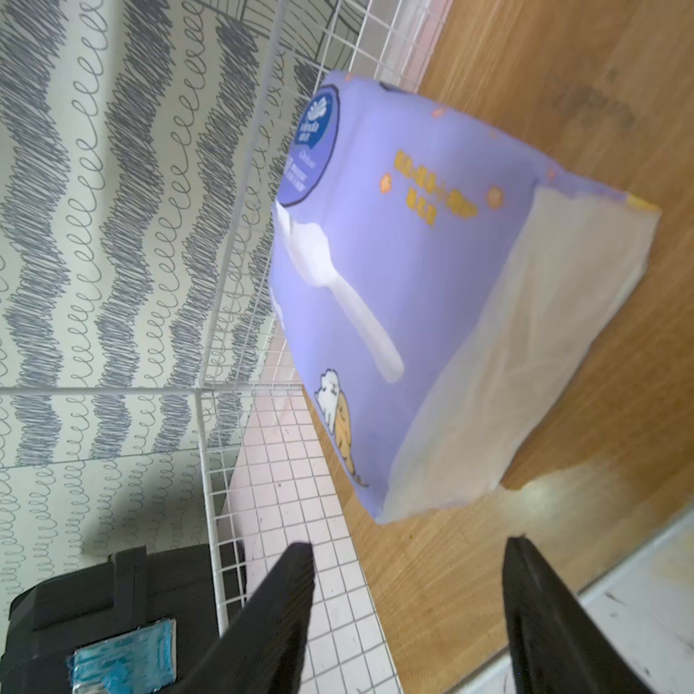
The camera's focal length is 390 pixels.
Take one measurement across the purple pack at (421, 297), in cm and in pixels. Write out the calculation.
Physical span ≈ 9.3 cm
Opposite edges: (341, 462), (502, 133)
Span in the image = √((502 − 341)² + (462 − 133)²) = 366 px
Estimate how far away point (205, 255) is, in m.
0.347
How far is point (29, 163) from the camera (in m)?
0.260
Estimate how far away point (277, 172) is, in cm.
33.6
